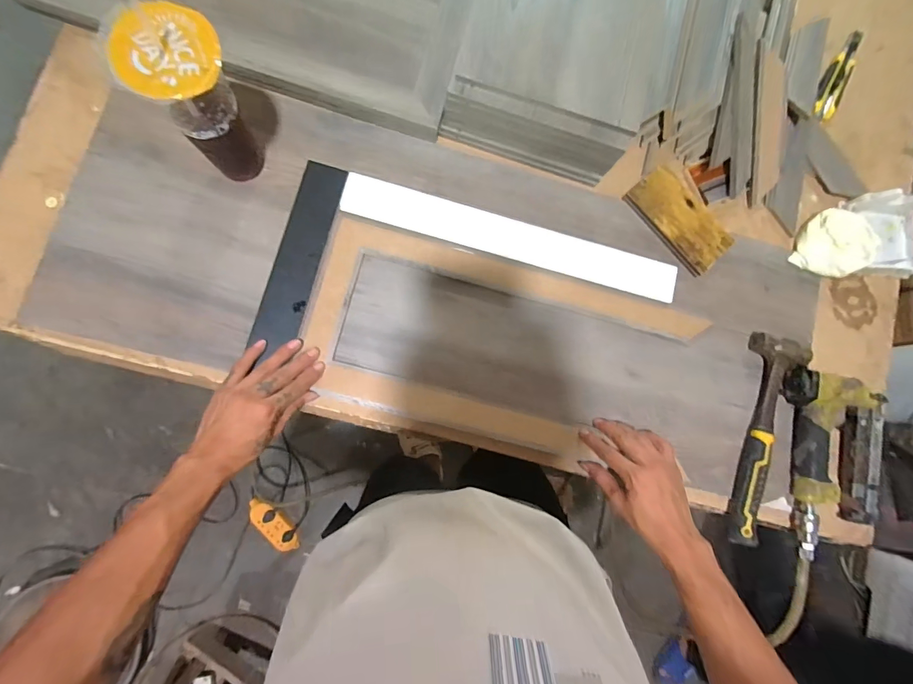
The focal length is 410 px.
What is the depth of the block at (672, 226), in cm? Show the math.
Edge pixels: (644, 175), (720, 257)
Real size parallel to the image plane ≈ 15.8 cm
Size in pixels = √((720 − 644)² + (257 − 175)²) = 112 px
Depth = focal length × real size ÷ size in pixels = 410 × 15.8 ÷ 112 = 57.8 cm
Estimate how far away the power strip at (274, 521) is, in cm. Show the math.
Edge pixels: (250, 499), (296, 548)
Real size parallel to the image plane ≈ 20.3 cm
Size in pixels = √((296 − 250)² + (548 − 499)²) = 67 px
Depth = focal length × real size ÷ size in pixels = 410 × 20.3 ÷ 67 = 124.2 cm
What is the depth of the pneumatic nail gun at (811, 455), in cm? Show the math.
Edge pixels: (804, 366), (805, 518)
Real size parallel to the image plane ≈ 20.4 cm
Size in pixels = √((805 − 804)² + (518 − 366)²) = 152 px
Depth = focal length × real size ÷ size in pixels = 410 × 20.4 ÷ 152 = 55.0 cm
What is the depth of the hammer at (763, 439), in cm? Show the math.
Edge pixels: (788, 339), (730, 541)
Real size parallel to the image plane ≈ 28.2 cm
Size in pixels = √((788 − 730)² + (541 − 339)²) = 210 px
Depth = focal length × real size ÷ size in pixels = 410 × 28.2 ÷ 210 = 55.1 cm
